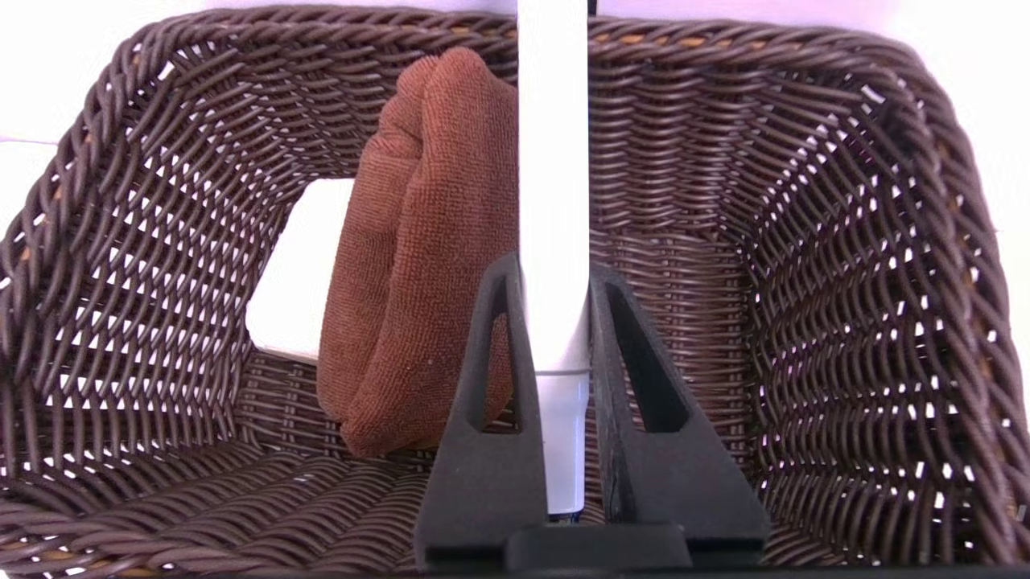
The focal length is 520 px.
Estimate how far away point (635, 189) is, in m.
0.244
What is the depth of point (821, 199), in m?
0.204
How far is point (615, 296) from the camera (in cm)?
12.5
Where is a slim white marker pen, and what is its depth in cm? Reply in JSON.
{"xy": [551, 162], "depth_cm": 12.6}
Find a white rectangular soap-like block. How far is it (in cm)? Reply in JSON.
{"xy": [302, 274], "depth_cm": 22.7}
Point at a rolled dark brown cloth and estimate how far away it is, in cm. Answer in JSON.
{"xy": [419, 257], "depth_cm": 15.6}
